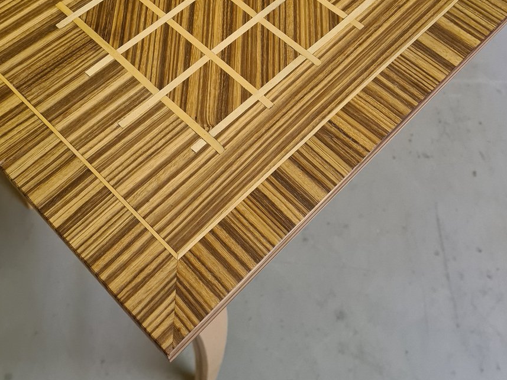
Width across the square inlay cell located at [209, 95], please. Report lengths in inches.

2.1 inches

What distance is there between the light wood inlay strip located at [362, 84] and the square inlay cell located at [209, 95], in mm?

131 millimetres

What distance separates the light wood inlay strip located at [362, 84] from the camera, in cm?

73.9 centimetres

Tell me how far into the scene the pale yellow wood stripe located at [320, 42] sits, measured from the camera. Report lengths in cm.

76.2 centimetres

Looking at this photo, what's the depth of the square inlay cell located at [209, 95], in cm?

73.1 centimetres

